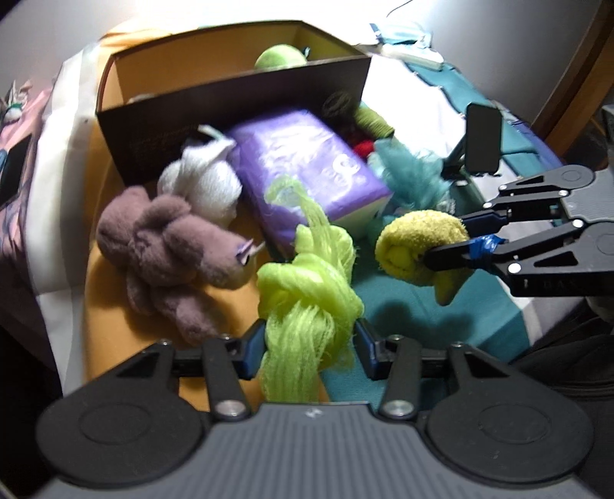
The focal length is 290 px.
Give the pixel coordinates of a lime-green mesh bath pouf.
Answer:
[307,288]

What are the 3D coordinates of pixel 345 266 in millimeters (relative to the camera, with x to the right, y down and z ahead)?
(16, 6, 154)

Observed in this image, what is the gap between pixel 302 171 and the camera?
0.241m

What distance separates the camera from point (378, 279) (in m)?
0.264

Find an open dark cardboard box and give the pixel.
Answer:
(230,104)

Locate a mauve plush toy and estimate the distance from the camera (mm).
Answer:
(173, 246), 188 mm

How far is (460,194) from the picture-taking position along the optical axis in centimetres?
34.0

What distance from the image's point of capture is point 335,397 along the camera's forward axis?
203 mm

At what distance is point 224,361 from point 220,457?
1.62 inches

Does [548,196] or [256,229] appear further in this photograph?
[256,229]

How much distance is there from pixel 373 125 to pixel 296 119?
0.325ft

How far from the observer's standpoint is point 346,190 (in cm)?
23.1

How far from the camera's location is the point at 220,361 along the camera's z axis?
83 millimetres

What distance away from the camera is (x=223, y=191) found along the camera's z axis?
21.5 cm

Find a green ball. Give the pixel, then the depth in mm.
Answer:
(280, 58), 347 mm

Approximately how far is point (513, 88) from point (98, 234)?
1.457 meters

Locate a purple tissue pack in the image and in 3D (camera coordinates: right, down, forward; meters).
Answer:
(307,173), at (-0.008, -0.071, 0.241)

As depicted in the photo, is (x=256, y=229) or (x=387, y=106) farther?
(x=387, y=106)

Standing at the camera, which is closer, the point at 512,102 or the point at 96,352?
the point at 96,352

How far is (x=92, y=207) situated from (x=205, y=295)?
0.237 meters

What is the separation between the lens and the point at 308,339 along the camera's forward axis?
0.123 metres

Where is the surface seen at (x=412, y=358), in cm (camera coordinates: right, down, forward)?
(3.1, 3.4, 8.6)
